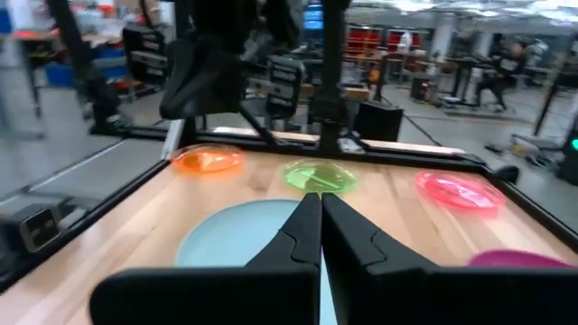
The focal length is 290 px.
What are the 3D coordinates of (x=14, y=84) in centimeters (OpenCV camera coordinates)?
(-332.2, -95.7, 353.2)

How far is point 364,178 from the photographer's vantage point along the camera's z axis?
0.631 metres

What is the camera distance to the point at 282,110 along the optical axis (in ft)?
0.927

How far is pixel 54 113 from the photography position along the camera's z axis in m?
4.143

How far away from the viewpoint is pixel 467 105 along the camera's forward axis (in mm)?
4940

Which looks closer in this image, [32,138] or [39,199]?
[39,199]

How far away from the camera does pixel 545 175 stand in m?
3.040

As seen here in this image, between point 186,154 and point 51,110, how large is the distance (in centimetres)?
481.0

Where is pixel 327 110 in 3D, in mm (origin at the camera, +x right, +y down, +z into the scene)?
(88, -120, 668)

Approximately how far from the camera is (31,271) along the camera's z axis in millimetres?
341

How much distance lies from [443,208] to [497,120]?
5159 mm

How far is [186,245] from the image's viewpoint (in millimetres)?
363

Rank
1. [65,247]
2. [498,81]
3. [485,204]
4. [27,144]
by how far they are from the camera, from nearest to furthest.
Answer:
[65,247] → [485,204] → [27,144] → [498,81]

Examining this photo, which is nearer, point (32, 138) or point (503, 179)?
point (503, 179)

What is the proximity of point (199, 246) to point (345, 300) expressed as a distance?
0.333 m

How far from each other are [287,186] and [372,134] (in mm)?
2348

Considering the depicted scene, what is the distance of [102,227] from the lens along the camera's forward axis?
42.1cm

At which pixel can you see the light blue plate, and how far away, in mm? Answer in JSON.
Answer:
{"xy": [244, 236], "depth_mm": 403}
